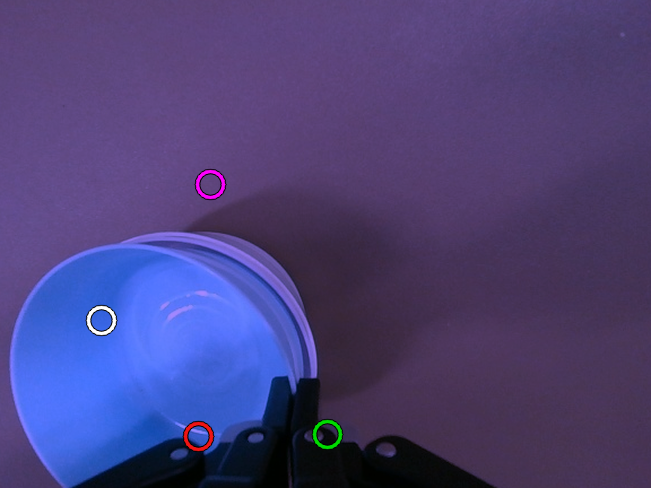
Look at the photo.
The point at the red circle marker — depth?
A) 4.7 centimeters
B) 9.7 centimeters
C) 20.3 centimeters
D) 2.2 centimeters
C)
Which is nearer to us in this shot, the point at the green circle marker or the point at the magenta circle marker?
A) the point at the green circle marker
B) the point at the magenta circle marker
A)
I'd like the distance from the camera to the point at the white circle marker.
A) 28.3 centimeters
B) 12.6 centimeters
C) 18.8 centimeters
C)
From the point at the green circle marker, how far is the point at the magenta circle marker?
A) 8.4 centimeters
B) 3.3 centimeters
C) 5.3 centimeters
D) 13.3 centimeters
D)
